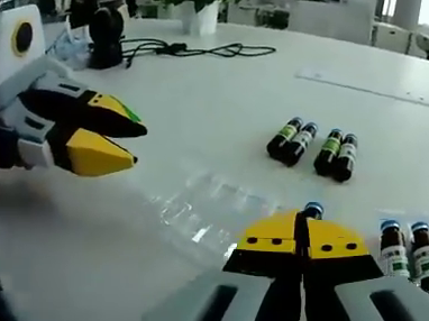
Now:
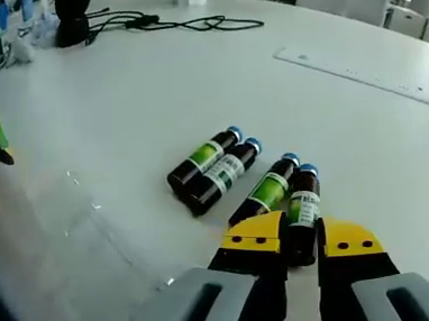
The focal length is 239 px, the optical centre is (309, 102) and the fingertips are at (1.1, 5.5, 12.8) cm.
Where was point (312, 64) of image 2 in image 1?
[327, 80]
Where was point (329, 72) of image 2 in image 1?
[342, 85]
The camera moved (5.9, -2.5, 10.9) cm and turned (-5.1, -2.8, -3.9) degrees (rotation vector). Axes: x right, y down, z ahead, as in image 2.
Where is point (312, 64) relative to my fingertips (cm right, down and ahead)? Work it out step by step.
In image 1: (327, 80)
Lens distortion: small
Without the rotation = (327, 80) rotated by (5.1, 2.8, 3.9) degrees = (341, 60)
Shift in x = 341 - 312 = 29 px
Pixels from centre = 341 - 309 = 32 px
Depth = (focal length · move right - pixels from centre · move ahead) / shift = (239 · 5.9 - 32 · 10.9) / 29 = (1410.1 - 348.8) / 29 = 1061.3 / 29 = 36.6 cm
Right of the camera = (x - centre x) · depth / focal length = (312 - 309) · 36.6 / 239 = 0.5 cm
Down from the camera = (y - centre y) · depth / focal length = (64 - 102) · 36.6 / 239 = -5.8 cm
From the fingertips = (right, down, depth) - fingertips = (0.5, -5.8, 36.6) - (1.1, 5.5, 12.8) = (-0.6, -11.3, 23.8) cm
Between the fingers? no
